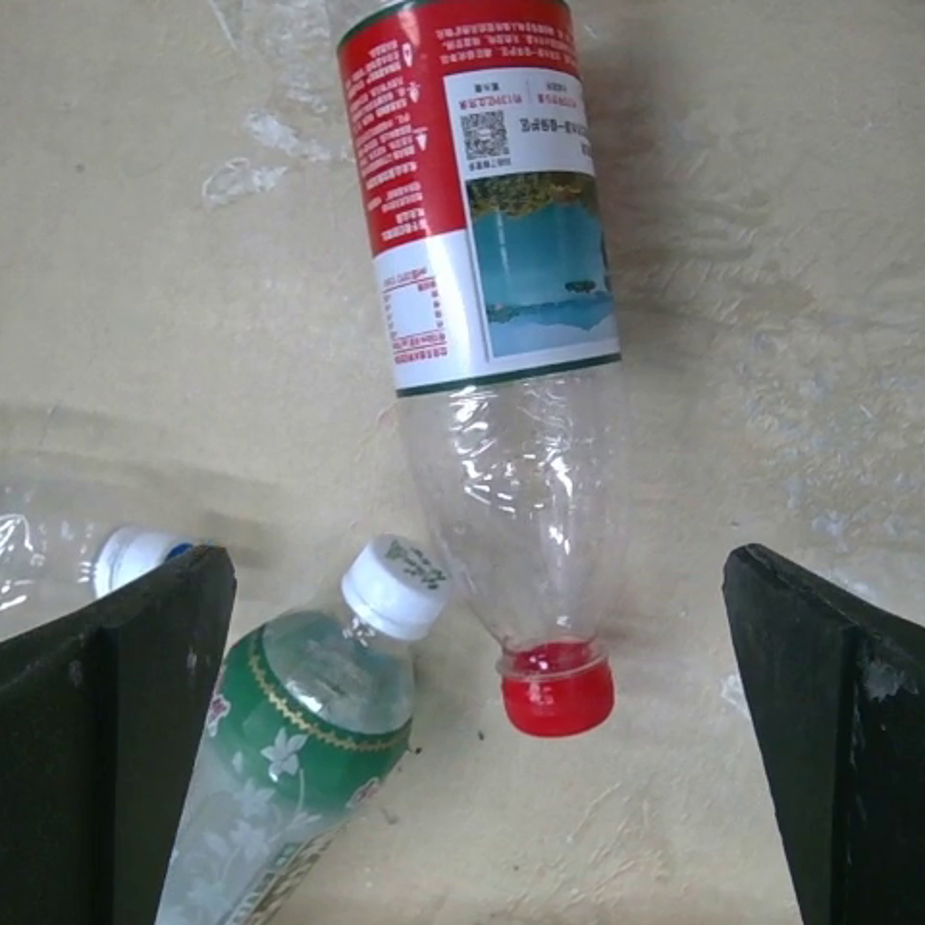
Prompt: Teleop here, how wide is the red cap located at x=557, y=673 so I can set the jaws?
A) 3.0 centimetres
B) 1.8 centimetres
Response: A)

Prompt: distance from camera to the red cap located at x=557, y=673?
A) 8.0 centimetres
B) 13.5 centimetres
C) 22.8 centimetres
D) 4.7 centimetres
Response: C)

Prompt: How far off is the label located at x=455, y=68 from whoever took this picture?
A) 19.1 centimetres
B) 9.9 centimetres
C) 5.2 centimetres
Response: A)

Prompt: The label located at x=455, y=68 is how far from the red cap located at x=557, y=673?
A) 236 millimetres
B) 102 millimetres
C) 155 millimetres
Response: C)

